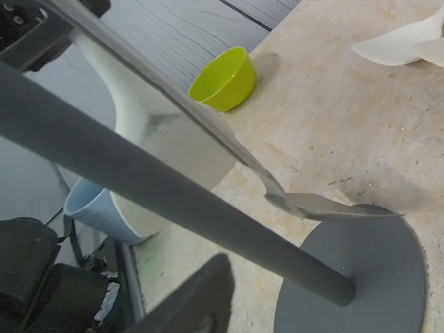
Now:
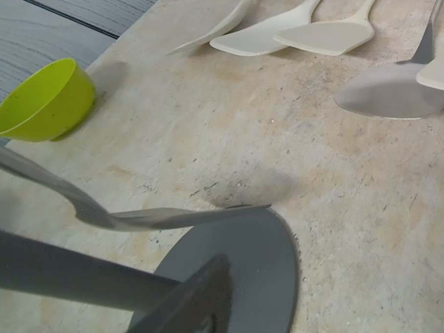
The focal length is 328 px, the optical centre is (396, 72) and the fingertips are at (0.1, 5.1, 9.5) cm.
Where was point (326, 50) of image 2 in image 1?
out of view
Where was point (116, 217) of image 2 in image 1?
[293, 204]
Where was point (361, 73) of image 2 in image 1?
out of view
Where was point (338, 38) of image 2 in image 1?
out of view
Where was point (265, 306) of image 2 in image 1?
[394, 310]
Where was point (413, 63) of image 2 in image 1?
out of view
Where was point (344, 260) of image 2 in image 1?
out of view
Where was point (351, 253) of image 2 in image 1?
out of view
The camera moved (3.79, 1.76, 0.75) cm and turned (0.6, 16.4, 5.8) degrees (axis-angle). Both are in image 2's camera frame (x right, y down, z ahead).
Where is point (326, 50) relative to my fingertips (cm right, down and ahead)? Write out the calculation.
In image 1: out of view, so can't triangulate
Depth by eye ≈ 29.3 cm
Right of the camera ≈ -6.3 cm
Down from the camera ≈ -1.8 cm
Offset = (right, down, depth) - fingertips = (-6.3, -1.8, 29.3) - (0.1, 5.1, 9.5) = (-6.4, -6.9, 19.8) cm
Between the fingers? no
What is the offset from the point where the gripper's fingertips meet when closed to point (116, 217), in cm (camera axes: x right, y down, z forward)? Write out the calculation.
In image 1: (293, 204)
Lens distortion: small
Corrected for the turn = (293, 204) rotated by (-0.6, -16.4, -5.8) degrees = (193, 243)
Shift in x = 193 - 116 = 77 px
Pixels from centre = 193 - 396 = -203 px
Depth = (focal length * move right - pixels from centre * move ahead) / shift = (328 * 3.79 - (-203) * 0.75) / 77 = (1243.12 - (-152.25)) / 77 = 1395.37 / 77 = 18.1 cm
Right of the camera ≈ -15.5 cm
Down from the camera ≈ 7.4 cm
Offset = (right, down, depth) - fingertips = (-15.5, 7.4, 18.1) - (0.1, 5.1, 9.5) = (-15.6, 2.3, 8.6) cm
Between the fingers? no
